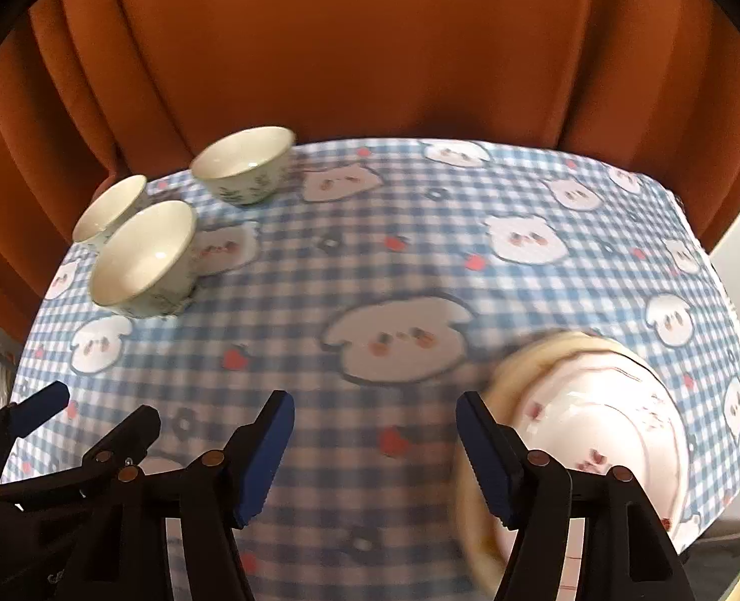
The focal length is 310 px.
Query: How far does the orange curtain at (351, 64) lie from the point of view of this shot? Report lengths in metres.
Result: The camera is 0.323 metres from the orange curtain at (351, 64).
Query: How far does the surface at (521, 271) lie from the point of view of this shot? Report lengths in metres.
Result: The camera is 0.280 metres from the surface at (521, 271).
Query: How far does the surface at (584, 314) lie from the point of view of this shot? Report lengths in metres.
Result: The camera is 0.249 metres from the surface at (584, 314).
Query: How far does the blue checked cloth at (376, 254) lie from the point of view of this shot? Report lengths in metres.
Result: The camera is 0.292 metres from the blue checked cloth at (376, 254).
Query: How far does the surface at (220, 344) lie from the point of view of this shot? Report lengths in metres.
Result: The camera is 0.242 metres from the surface at (220, 344).
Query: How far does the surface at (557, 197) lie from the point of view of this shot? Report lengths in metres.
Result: The camera is 0.356 metres from the surface at (557, 197).
